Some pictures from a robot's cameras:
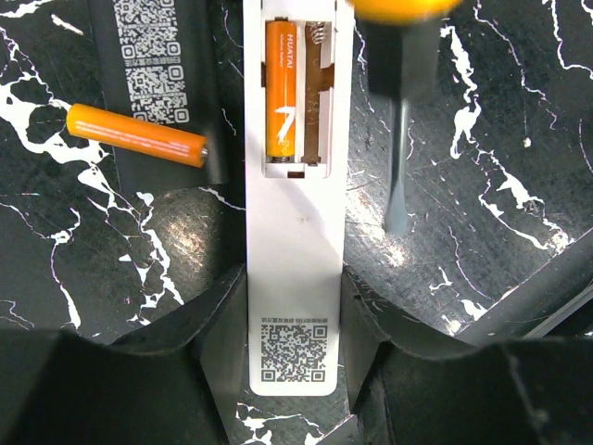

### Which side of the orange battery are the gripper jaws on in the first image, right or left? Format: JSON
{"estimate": "right"}

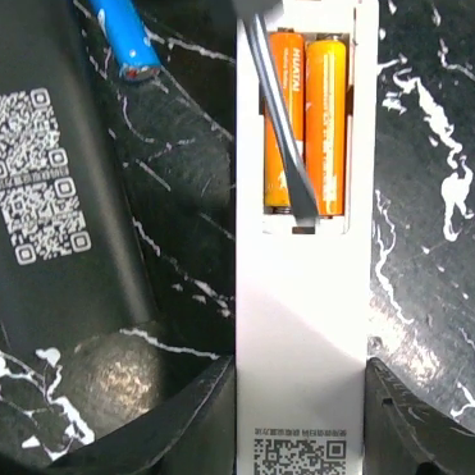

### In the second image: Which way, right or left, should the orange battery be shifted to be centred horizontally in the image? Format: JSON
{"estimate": "left"}

